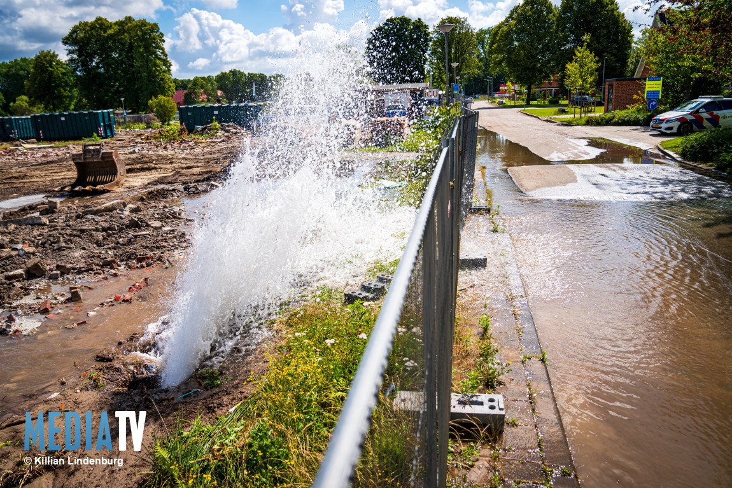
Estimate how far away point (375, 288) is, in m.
5.72
